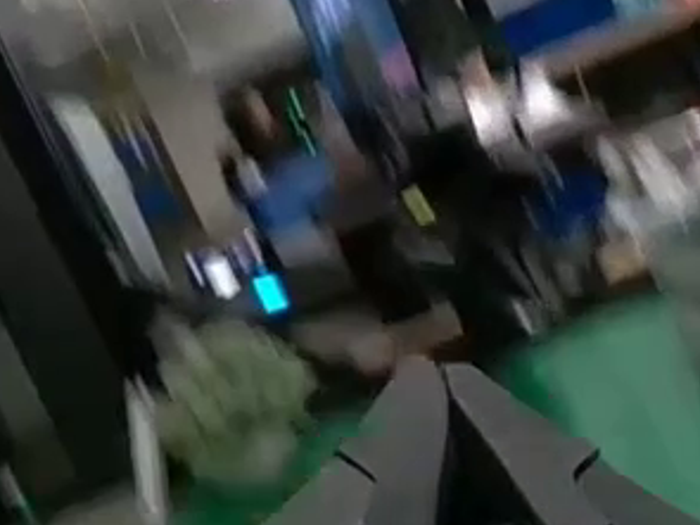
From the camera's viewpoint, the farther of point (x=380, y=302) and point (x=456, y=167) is point (x=380, y=302).
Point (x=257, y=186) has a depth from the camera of 109.4in.
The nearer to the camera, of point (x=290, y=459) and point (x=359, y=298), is point (x=290, y=459).
